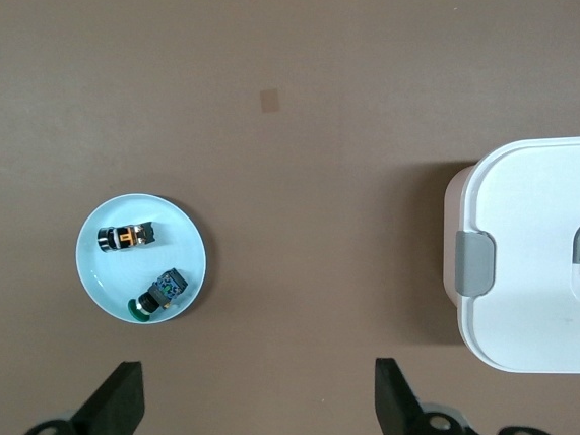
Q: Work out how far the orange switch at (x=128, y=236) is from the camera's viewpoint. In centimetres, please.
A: 52.2
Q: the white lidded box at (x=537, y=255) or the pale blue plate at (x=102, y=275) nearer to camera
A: white lidded box
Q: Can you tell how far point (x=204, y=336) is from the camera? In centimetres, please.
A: 57.5
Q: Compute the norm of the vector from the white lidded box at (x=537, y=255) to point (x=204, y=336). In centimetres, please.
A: 43.7
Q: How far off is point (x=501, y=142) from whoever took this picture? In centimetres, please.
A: 52.0
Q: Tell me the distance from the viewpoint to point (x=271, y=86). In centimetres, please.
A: 52.5
